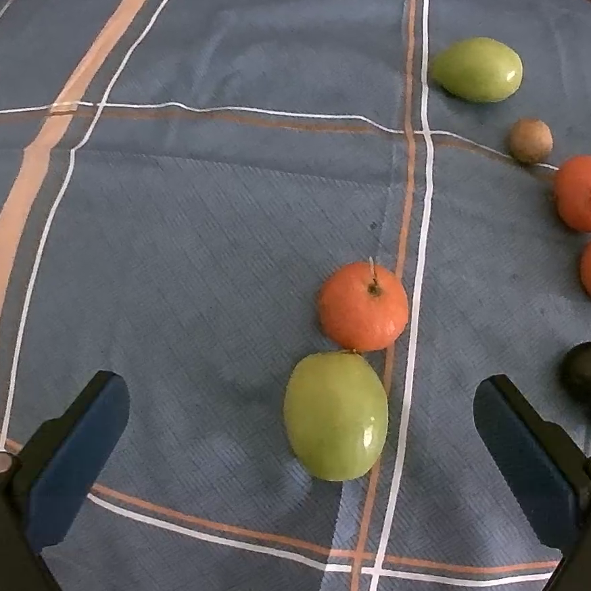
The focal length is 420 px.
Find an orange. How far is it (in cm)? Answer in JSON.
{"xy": [364, 300], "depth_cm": 15.3}
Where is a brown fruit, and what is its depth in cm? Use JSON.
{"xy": [529, 138], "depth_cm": 18.6}
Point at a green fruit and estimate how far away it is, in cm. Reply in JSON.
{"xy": [333, 401], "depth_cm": 13.4}
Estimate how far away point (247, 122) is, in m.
0.216
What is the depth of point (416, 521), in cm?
14.1
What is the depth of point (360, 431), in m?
0.131
